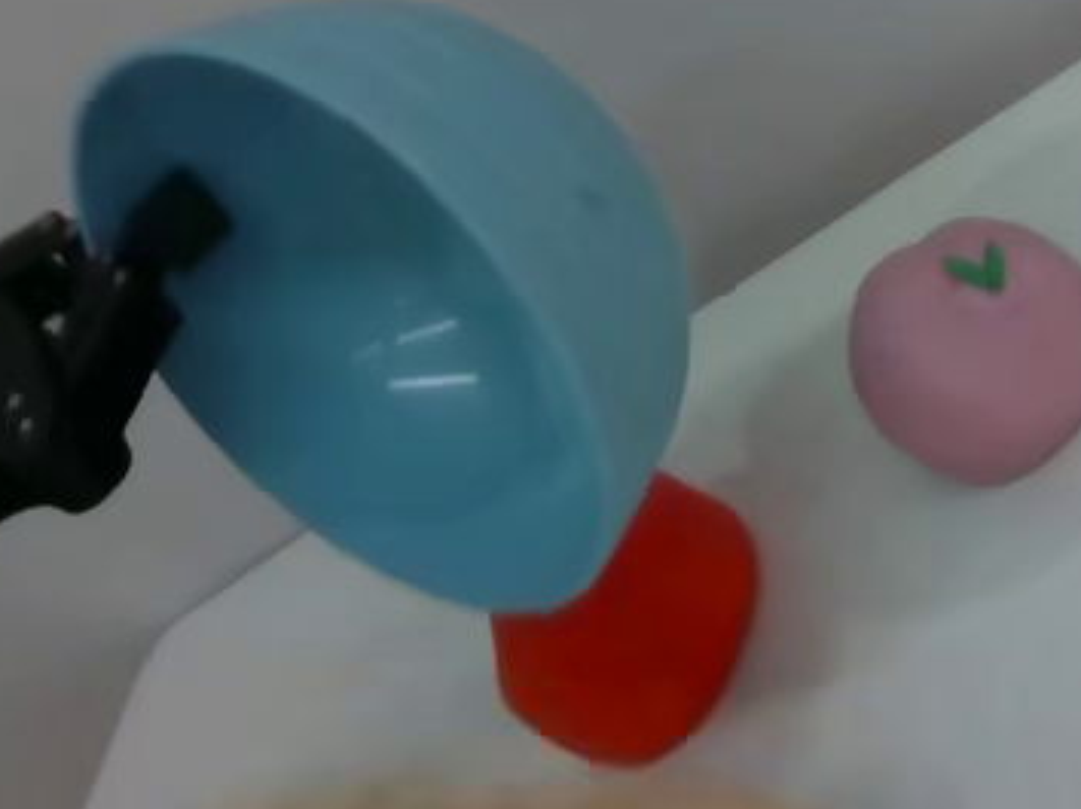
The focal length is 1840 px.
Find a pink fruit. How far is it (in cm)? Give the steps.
Location: (984, 331)
Opposite edges: (907, 452), (1047, 241)
Apparent size = √((1047 − 907)² + (452 − 241)²) = 253 px
True size ≈ 6.5 cm
Depth = focal length × true size ÷ apparent size = 1840 × 6.5 ÷ 253 = 47.3 cm
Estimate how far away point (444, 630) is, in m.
0.690
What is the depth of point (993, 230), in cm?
48.0
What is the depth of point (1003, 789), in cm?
41.2
